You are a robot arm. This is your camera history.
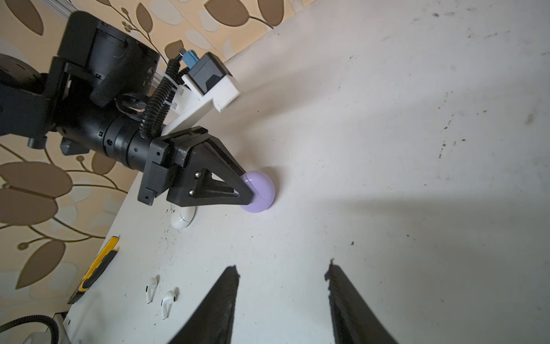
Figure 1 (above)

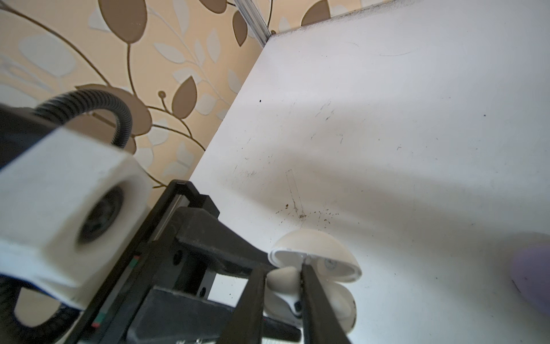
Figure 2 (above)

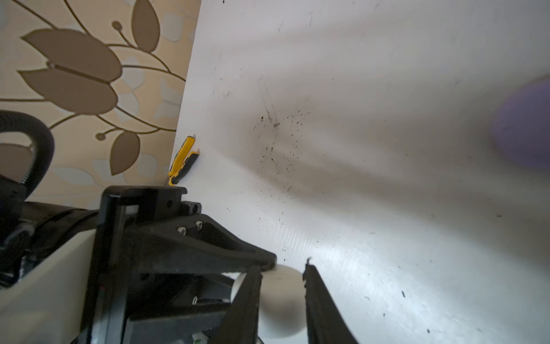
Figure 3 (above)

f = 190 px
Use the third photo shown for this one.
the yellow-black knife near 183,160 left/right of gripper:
left
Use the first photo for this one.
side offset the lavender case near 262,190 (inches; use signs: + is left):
0.8
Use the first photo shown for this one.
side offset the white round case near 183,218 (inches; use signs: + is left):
6.3
